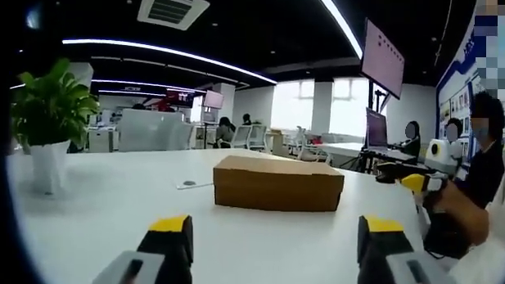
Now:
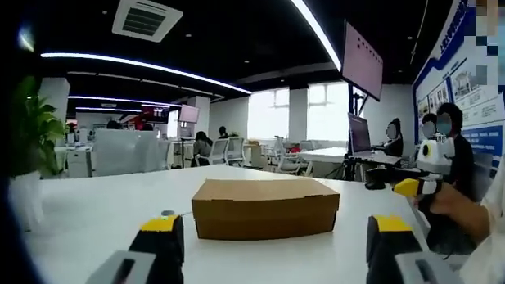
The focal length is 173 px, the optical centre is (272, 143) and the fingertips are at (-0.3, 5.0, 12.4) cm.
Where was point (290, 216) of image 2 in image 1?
[298, 191]
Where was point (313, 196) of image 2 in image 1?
[320, 175]
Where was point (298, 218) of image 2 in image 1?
[305, 194]
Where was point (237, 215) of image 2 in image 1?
[252, 185]
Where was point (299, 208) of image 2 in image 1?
[307, 185]
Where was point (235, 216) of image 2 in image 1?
[249, 185]
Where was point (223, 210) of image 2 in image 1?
[240, 179]
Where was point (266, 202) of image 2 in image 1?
[277, 175]
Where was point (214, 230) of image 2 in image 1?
[230, 197]
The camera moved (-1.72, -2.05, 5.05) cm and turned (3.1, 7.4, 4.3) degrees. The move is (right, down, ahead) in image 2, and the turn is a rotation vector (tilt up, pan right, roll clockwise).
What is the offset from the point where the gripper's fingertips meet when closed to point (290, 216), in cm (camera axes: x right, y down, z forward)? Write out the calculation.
Same point in image 1: (298, 191)
Lens distortion: too large to triangulate
Depth by eye ≈ 31.7 cm
Right of the camera ≈ 3.7 cm
Down from the camera ≈ 14.3 cm
From the fingertips = (right, down, depth) - fingertips = (3.7, 14.3, 31.7) - (-0.3, 5.0, 12.4) = (4.0, 9.3, 19.3) cm
Would closing now pinch that exact spot? no
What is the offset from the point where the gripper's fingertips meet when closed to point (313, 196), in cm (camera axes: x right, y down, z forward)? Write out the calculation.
Same point in image 1: (320, 175)
Lens distortion: too large to triangulate
Depth by eye ≈ 32.2 cm
Right of the camera ≈ 8.2 cm
Down from the camera ≈ 10.5 cm
From the fingertips = (right, down, depth) - fingertips = (8.2, 10.5, 32.2) - (-0.3, 5.0, 12.4) = (8.5, 5.5, 19.8) cm
Would closing now pinch that exact spot? no
